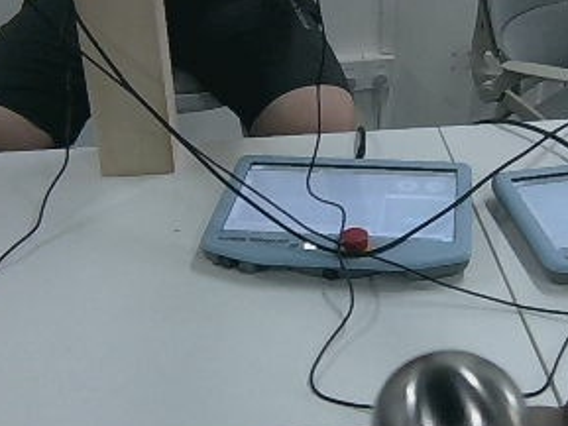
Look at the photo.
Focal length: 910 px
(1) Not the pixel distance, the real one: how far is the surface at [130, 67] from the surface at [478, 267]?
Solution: 505 millimetres
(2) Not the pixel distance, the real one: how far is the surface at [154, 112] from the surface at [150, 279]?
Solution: 239 millimetres
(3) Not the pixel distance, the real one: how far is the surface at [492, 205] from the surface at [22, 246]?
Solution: 564 millimetres
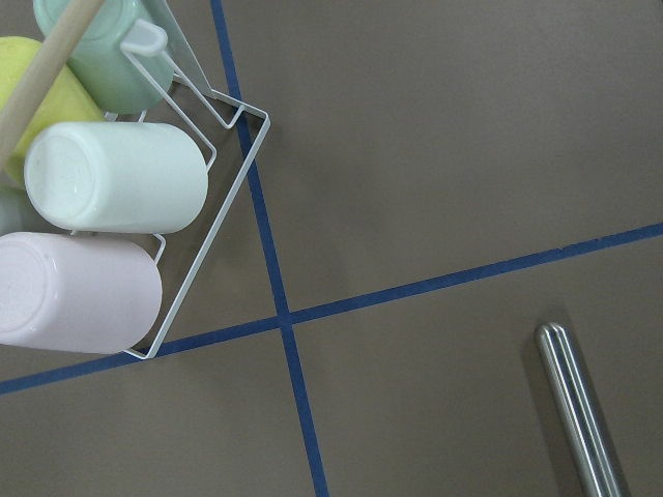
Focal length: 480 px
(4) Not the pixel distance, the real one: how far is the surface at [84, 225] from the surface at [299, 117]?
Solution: 220 millimetres
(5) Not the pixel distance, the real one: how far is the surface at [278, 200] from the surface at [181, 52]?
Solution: 134 millimetres
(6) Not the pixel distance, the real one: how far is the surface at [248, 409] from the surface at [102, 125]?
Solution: 233 millimetres
